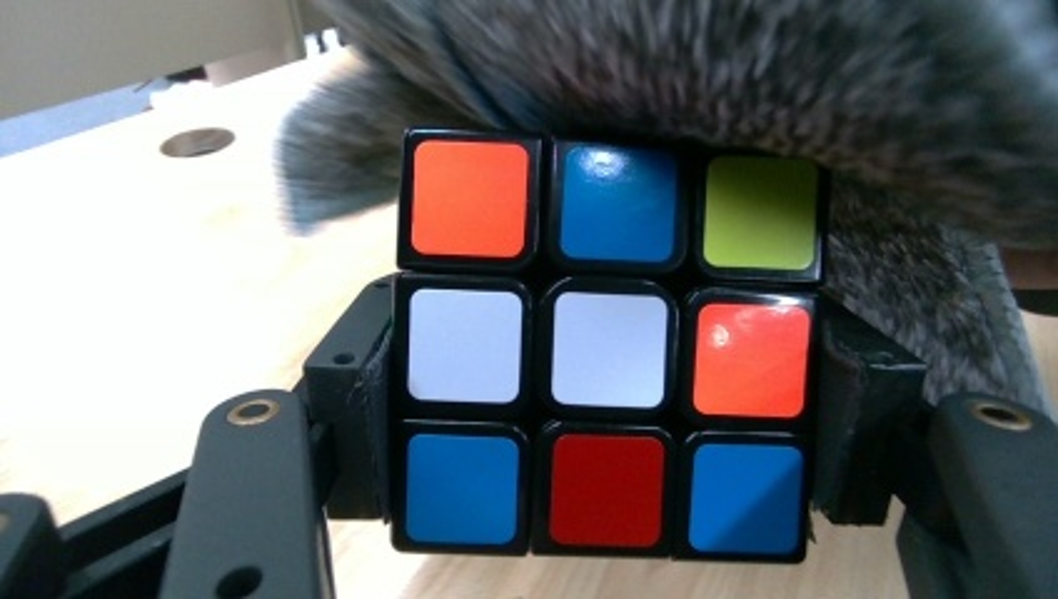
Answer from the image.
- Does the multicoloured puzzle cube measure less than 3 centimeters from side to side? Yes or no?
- no
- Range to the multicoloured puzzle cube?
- Looks like 8.0 centimeters.
